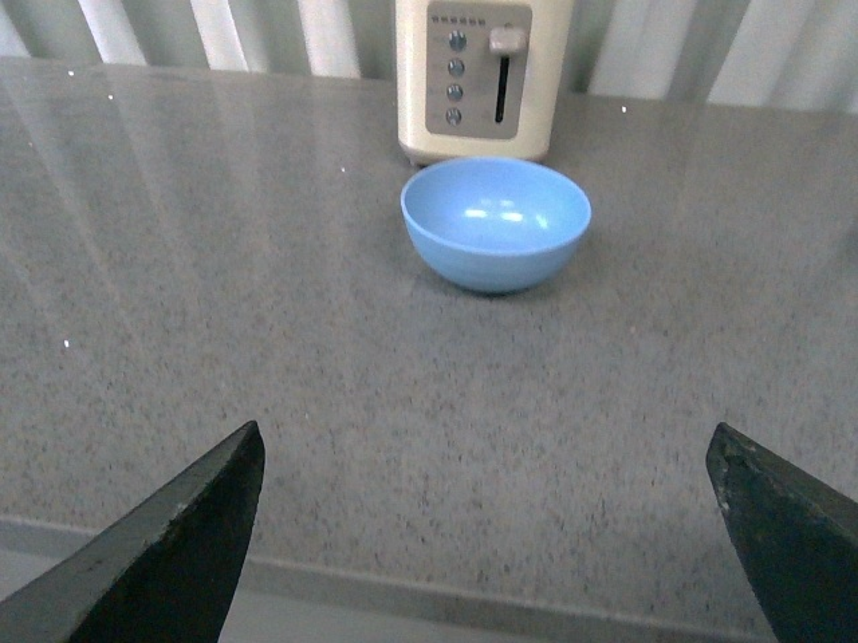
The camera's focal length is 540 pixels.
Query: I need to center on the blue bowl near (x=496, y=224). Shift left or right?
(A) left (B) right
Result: (B)
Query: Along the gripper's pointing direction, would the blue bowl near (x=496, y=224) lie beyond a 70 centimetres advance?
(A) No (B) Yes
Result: (A)
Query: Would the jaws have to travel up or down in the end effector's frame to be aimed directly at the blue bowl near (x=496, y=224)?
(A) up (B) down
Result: (B)
